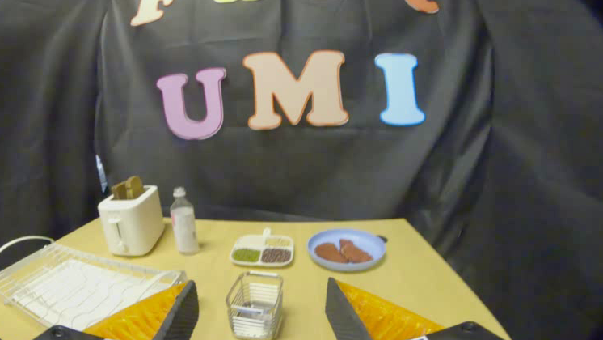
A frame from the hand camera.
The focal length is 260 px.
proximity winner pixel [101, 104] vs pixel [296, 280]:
Pixel [296, 280].
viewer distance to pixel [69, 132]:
0.849 m.
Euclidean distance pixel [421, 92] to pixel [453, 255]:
0.761 m.
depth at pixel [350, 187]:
0.923 m.
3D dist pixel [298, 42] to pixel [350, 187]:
0.639 m.
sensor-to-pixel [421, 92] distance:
0.866 m.
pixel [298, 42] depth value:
0.886 m.
